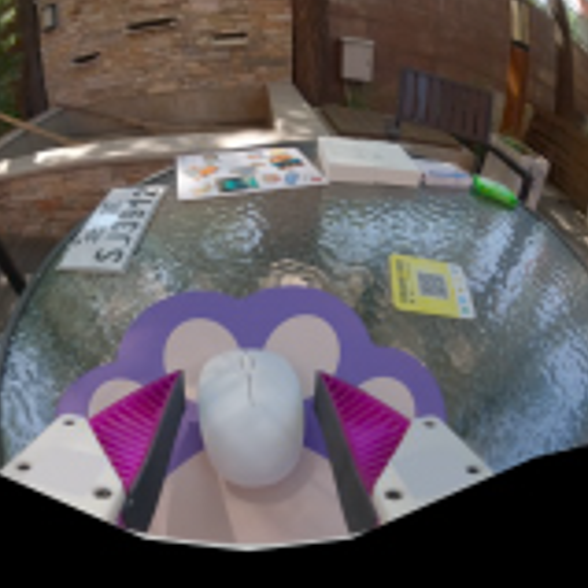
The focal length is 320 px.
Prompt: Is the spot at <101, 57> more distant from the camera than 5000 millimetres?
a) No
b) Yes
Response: a) No

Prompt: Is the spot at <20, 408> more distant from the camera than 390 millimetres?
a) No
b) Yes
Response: a) No

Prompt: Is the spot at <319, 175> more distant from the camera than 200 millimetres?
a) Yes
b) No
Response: a) Yes

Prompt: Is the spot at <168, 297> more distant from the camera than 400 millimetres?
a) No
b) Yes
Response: a) No

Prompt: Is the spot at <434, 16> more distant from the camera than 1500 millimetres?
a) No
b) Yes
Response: b) Yes

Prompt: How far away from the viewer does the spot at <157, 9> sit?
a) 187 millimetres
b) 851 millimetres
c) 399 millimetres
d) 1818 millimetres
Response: d) 1818 millimetres

